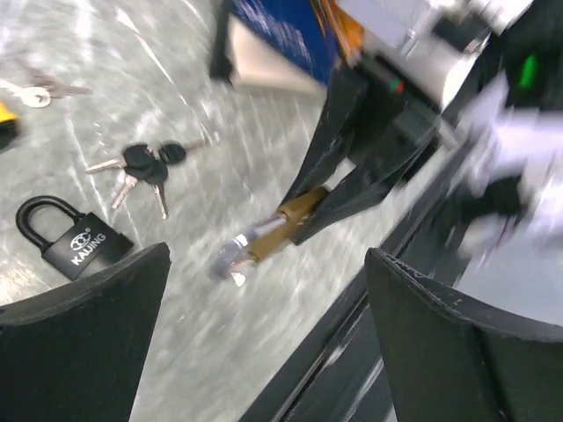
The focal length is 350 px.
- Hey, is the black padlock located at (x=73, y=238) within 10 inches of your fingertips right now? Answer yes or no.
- Yes.
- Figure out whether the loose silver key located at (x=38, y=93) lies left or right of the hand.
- Left.
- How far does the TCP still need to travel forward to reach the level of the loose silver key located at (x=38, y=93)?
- 8.0 inches.
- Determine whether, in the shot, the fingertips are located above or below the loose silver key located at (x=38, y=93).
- Below.
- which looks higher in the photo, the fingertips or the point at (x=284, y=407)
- The fingertips.
